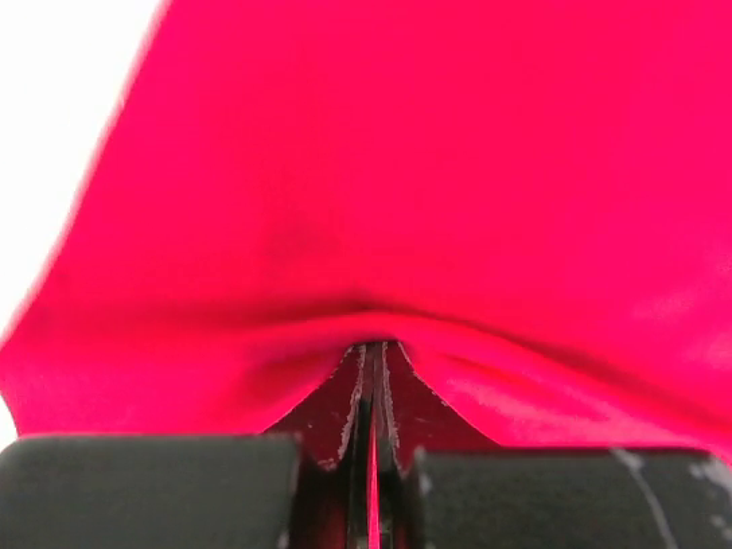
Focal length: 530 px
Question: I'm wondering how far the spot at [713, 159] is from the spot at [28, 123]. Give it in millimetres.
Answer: 157 millimetres

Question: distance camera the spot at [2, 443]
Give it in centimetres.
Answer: 14.7 centimetres

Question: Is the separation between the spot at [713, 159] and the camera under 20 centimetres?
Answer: yes

